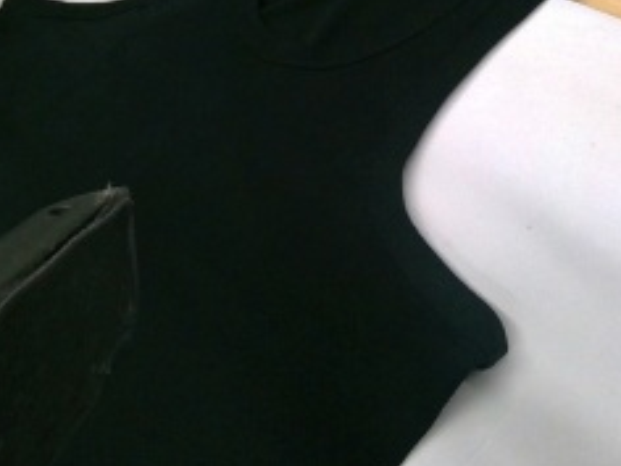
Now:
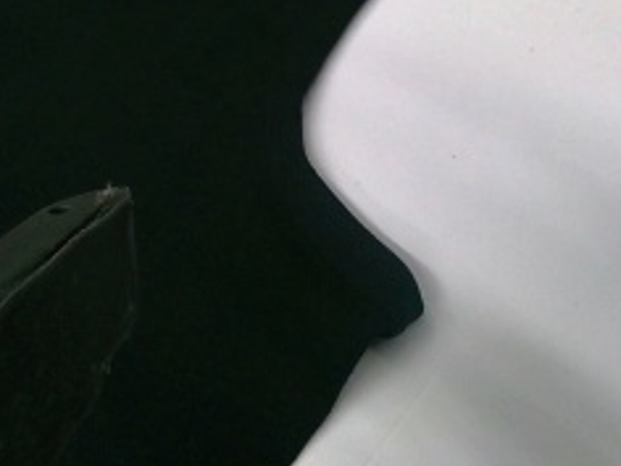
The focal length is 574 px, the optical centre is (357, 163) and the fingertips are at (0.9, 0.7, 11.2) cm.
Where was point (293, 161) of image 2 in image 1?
[397, 219]
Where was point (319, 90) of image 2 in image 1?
[417, 162]
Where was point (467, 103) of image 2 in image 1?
[539, 185]
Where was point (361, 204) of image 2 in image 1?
[455, 259]
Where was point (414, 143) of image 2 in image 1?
[497, 213]
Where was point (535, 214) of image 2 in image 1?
[597, 280]
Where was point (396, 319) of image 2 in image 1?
[489, 354]
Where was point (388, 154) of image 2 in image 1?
[475, 220]
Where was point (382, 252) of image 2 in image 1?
[473, 299]
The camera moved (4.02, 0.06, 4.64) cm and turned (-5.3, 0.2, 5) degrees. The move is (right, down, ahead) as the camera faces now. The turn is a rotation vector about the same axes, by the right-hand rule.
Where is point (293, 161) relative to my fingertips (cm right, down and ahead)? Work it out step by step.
Same point in image 1: (397, 219)
Lens distortion: small
Corrected for the turn = (397, 219) rotated by (5.3, -0.2, -5) degrees = (397, 162)
Parallax in x = 397 - 293 = 104 px
Pixels from centre = 397 - 357 = 40 px
Depth = (focal length × move right - pixels from centre × move ahead) / parallax = (574 × 4.02 - 40 × 4.64) / 104 = (2307.48 - 185.6) / 104 = 2121.88 / 104 = 20.4 cm
Right of the camera = (x - centre x) × depth / focal length = (293 - 357) × 20.4 / 574 = -2.3 cm
Down from the camera = (y - centre y) × depth / focal length = (161 - 163) × 20.4 / 574 = -0.1 cm
Offset = (right, down, depth) - fingertips = (-2.3, -0.1, 20.4) - (0.9, 0.7, 11.2) = (-3.2, -0.8, 9.2) cm
Would the fingertips close on that exact spot? no
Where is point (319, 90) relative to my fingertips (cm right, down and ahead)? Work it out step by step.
Same point in image 1: (417, 162)
Lens distortion: small
Corrected for the turn = (417, 162) rotated by (5.3, -0.2, -5) degrees = (413, 104)
Parallax in x = 413 - 319 = 94 px
Pixels from centre = 413 - 357 = 56 px
Depth = (focal length × move right - pixels from centre × move ahead) / parallax = (574 × 4.02 - 56 × 4.64) / 94 = (2307.48 - 259.84) / 94 = 2047.64 / 94 = 21.8 cm
Right of the camera = (x - centre x) × depth / focal length = (319 - 357) × 21.8 / 574 = -1.4 cm
Down from the camera = (y - centre y) × depth / focal length = (90 - 163) × 21.8 / 574 = -2.8 cm
Offset = (right, down, depth) - fingertips = (-1.4, -2.8, 21.8) - (0.9, 0.7, 11.2) = (-2.3, -3.5, 10.6) cm
Would the fingertips close on that exact spot? no
